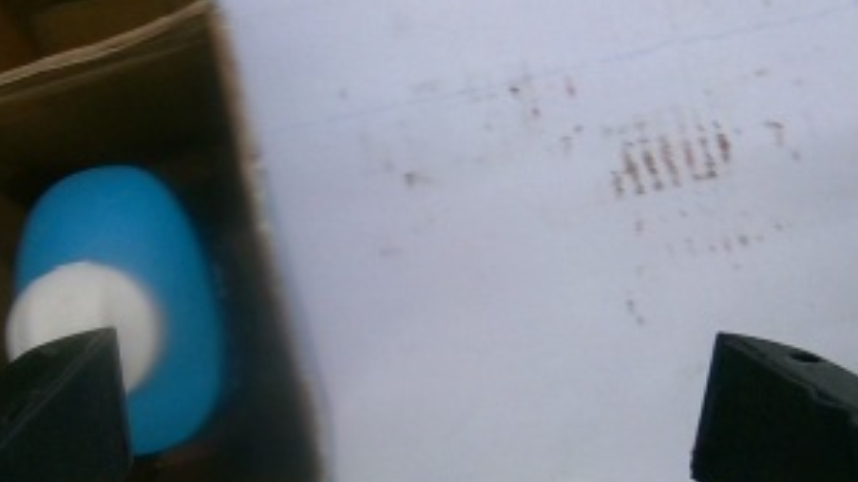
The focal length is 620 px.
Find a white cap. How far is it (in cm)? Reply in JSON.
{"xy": [84, 298], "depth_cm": 13.2}
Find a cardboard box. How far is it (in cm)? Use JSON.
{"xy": [38, 75], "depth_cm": 17.1}
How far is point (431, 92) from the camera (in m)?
0.338
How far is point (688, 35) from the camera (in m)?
0.346
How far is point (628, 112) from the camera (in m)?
0.345
